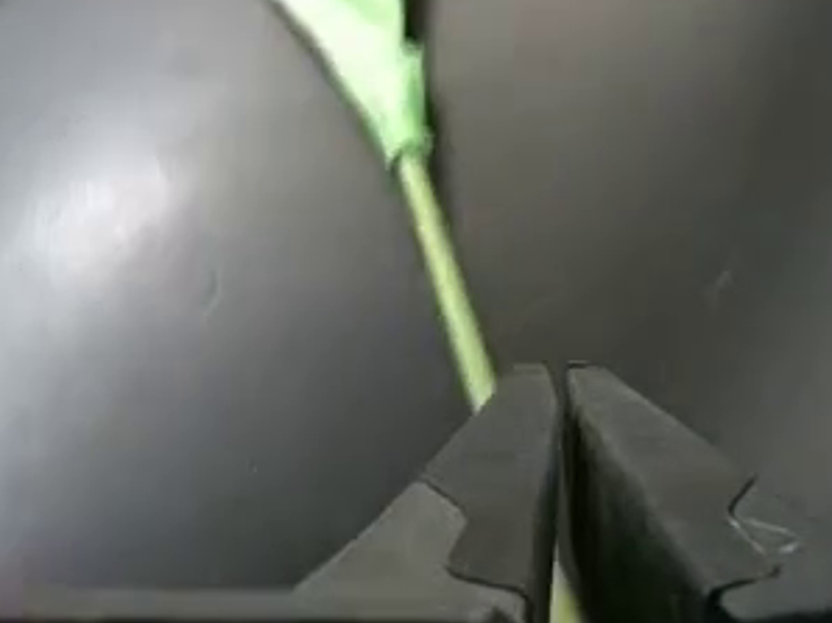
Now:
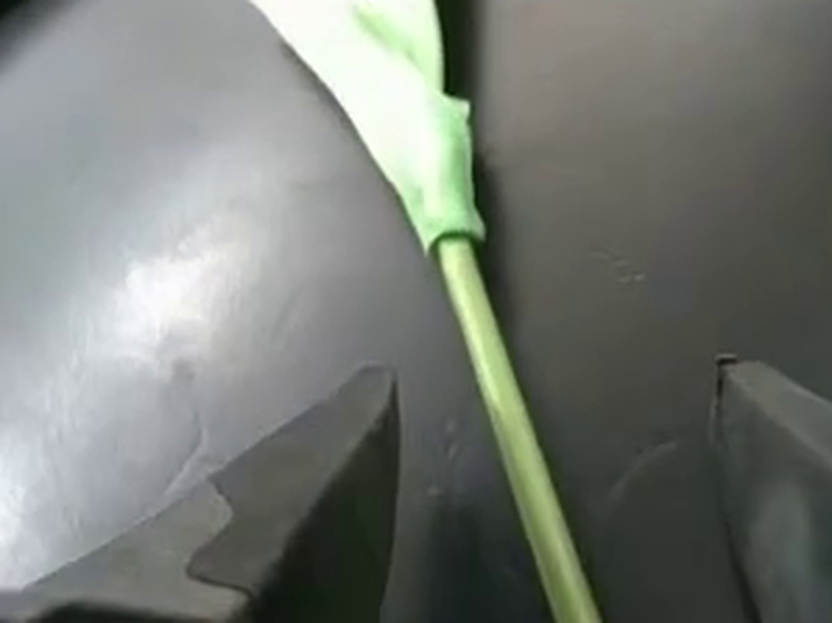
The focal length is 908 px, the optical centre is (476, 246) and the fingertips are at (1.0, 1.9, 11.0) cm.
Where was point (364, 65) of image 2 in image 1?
[343, 23]
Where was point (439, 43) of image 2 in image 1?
[401, 3]
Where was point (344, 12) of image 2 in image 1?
out of view
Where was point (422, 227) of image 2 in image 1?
[387, 144]
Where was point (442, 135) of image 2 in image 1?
[403, 74]
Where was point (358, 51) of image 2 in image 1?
[338, 12]
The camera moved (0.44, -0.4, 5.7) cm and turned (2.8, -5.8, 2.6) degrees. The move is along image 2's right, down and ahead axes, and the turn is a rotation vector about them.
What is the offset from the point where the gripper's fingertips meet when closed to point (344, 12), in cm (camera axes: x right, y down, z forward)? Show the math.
Same point in image 1: out of view, so can't triangulate
Estimated depth ≈ 15.7 cm
Right of the camera = (x − centre x) × depth ÷ focal length = (344 − 476) × 15.7 ÷ 908 = -2.3 cm
Down from the camera = (y − centre y) × depth ÷ focal length = (12 − 246) × 15.7 ÷ 908 = -4.0 cm
Offset = (right, down, depth) − fingertips = (-2.3, -4.0, 15.7) − (1.0, 1.9, 11.0) = (-3.3, -5.9, 4.7) cm
Between the fingers? no
